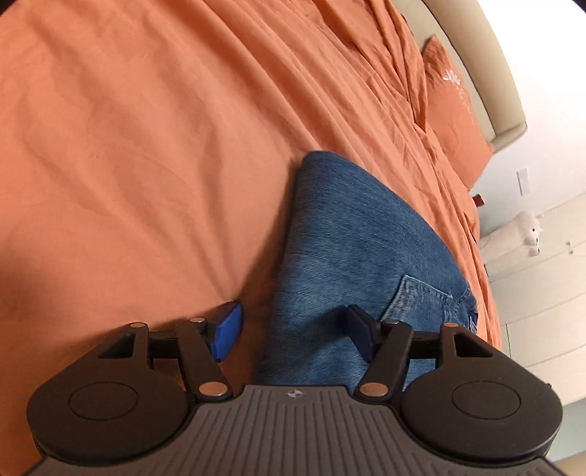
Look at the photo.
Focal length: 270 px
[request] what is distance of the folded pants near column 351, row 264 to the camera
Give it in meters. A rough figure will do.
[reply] 0.16
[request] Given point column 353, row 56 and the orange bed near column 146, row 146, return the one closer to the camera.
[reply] orange bed near column 146, row 146
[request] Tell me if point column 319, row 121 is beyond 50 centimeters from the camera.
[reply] No.
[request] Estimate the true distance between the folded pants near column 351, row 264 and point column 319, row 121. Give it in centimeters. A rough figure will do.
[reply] 14
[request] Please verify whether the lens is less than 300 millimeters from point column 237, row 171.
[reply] Yes.
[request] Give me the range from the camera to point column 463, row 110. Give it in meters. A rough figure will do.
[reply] 0.81
